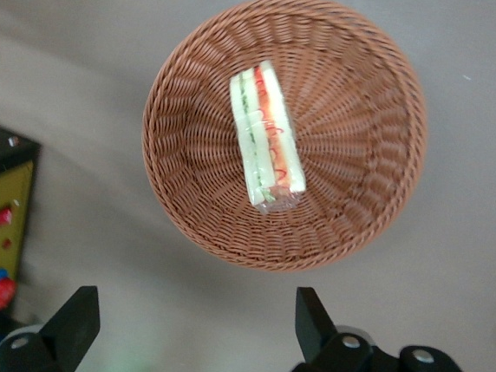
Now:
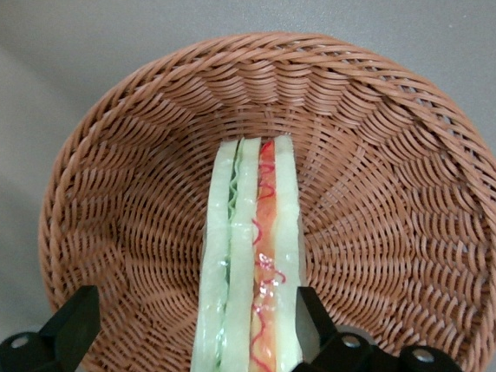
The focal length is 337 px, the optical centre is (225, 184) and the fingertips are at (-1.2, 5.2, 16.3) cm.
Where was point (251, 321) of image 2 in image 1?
[270, 155]
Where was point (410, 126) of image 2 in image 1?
[334, 30]
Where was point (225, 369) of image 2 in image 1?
[262, 178]
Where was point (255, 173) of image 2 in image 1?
[254, 87]
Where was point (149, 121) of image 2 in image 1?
[187, 79]
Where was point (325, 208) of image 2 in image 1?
[304, 97]
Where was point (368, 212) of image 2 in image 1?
[332, 92]
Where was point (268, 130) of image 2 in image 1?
[256, 62]
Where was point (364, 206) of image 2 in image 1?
[328, 89]
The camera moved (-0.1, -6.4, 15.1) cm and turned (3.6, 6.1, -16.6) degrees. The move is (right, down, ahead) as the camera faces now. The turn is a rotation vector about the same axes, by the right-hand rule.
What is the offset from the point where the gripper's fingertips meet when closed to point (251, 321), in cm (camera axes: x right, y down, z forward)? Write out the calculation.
Match in image 1: (270, 155)
Lens distortion: small
Corrected for the turn = (270, 155) rotated by (-3.6, -6.1, 16.6) degrees = (238, 185)
Disparity in y = 185 - 321 = -136 px
Pixels from centre = 185 - 184 = 1 px
Depth = (focal length * move down - pixels from centre * move ahead) / disparity = (337 * (-6.4) - 1 * 15.1) / (-136) = (-2156.8 - 15.1) / (-136) = -2171.9 / (-136) = 16.0 cm
Right of the camera = (x - centre x) * depth / focal length = (251 - 225) * 16.0 / 337 = 1.2 cm
Down from the camera = (y - centre y) * depth / focal length = (321 - 184) * 16.0 / 337 = 6.5 cm
Offset = (right, down, depth) - fingertips = (1.2, 6.5, 16.0) - (-1.2, 5.2, 16.3) = (2.4, 1.3, -0.3) cm
Between the fingers? maybe
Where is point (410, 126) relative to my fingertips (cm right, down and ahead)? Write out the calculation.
Match in image 1: (334, 30)
Lens distortion: small
Corrected for the turn = (334, 30) rotated by (-3.6, -6.1, 16.6) degrees = (328, 89)
Disparity in x = 328 - 410 = -82 px
Pixels from centre = 328 - 225 = 103 px
Depth = (focal length * move right - pixels from centre * move ahead) / disparity = (337 * (-0.1) - 103 * 15.1) / (-82) = (-33.7 - 1555.3) / (-82) = -1589 / (-82) = 19.4 cm
Right of the camera = (x - centre x) * depth / focal length = (410 - 225) * 19.4 / 337 = 10.6 cm
Down from the camera = (y - centre y) * depth / focal length = (126 - 184) * 19.4 / 337 = -3.3 cm
Offset = (right, down, depth) - fingertips = (10.6, -3.3, 19.4) - (-1.2, 5.2, 16.3) = (11.8, -8.5, 3.1) cm
Between the fingers? no
